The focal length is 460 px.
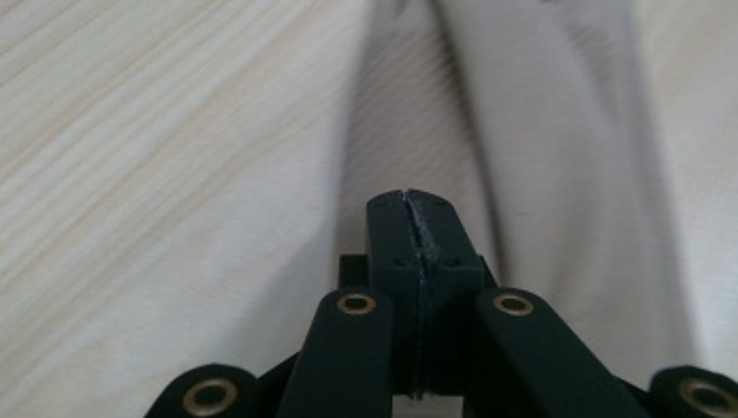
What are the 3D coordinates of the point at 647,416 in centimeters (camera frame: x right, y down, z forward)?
(3.1, 2.3, 5.2)

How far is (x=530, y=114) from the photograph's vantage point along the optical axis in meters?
0.140

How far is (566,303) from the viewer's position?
0.123 meters

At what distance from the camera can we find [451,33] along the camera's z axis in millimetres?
150

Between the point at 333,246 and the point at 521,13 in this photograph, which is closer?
the point at 333,246

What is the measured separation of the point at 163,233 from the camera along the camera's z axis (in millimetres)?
130

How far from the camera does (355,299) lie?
0.249 ft

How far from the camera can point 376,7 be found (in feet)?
0.504

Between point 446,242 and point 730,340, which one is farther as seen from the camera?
point 730,340

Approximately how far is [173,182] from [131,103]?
3.2 cm

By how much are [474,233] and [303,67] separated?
7.4 cm

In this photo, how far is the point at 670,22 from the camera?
0.492 ft

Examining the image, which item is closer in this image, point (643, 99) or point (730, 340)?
point (730, 340)

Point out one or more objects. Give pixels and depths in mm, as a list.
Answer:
- tan glove (540, 148): 137 mm
- wooden table (107, 182): 135 mm

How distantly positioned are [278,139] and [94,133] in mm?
57

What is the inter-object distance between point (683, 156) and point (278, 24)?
0.131 metres

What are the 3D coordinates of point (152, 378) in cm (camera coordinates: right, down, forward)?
(-5.6, 4.4, 11.9)

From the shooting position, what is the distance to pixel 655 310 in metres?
0.122
